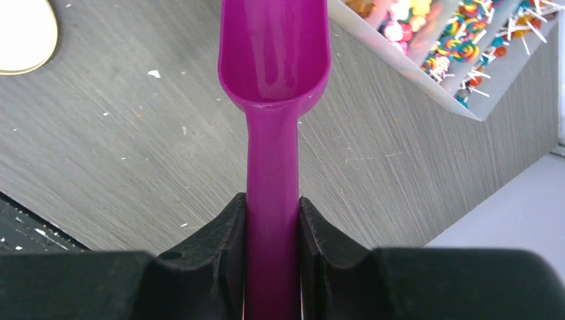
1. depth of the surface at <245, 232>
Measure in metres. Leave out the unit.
0.111
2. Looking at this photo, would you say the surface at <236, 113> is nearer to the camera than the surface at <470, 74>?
Yes.
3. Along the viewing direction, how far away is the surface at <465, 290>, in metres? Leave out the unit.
0.031
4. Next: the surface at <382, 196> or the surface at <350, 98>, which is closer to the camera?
surface at <350, 98>
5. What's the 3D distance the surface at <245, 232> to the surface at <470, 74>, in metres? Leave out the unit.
0.421
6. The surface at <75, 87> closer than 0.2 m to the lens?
No.
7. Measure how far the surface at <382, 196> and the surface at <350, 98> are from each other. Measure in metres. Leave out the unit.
0.180
